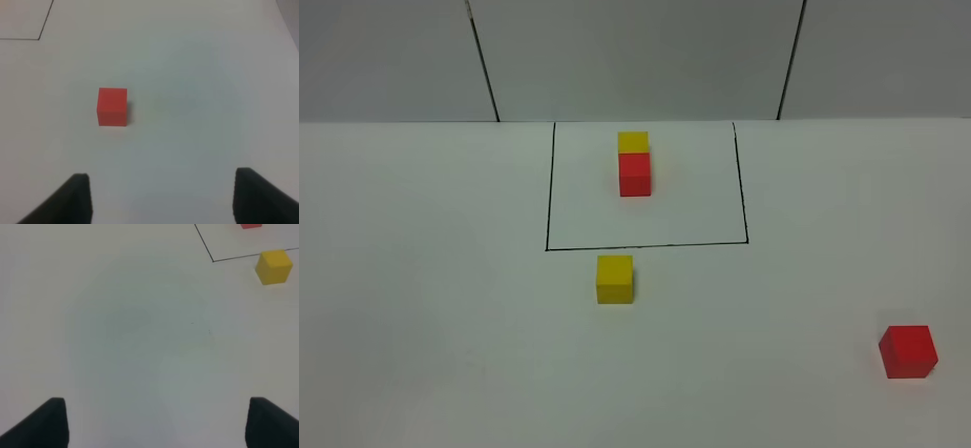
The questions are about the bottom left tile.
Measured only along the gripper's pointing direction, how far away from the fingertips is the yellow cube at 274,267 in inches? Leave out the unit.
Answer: 10.1
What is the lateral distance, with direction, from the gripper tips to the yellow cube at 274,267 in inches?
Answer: 7.0 to the right
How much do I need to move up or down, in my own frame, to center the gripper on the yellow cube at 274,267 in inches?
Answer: 1.2 up
